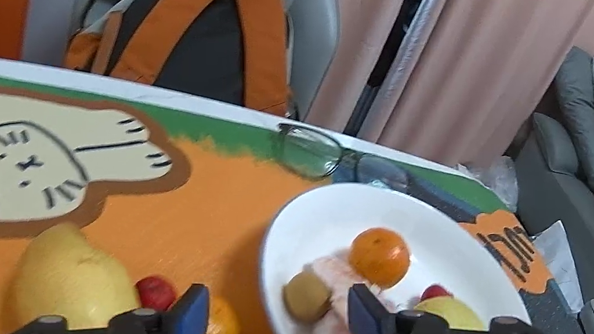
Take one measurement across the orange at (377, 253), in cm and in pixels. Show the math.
True size ~ 4.2 cm
Endpoints: (355, 238), (406, 273)
Size in the image = sqrt((406 - 355)**2 + (273 - 238)**2) = 62 px
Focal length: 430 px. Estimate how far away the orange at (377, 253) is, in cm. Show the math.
Depth = focal length * true size / size in the image = 430 * 4.2 / 62 = 29.1 cm
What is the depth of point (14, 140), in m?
0.297
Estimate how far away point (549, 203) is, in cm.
160.3
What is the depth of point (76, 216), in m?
0.266
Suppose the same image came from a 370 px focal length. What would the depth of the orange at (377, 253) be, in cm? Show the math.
Depth = focal length * true size / size in the image = 370 * 4.2 / 62 = 25.1 cm
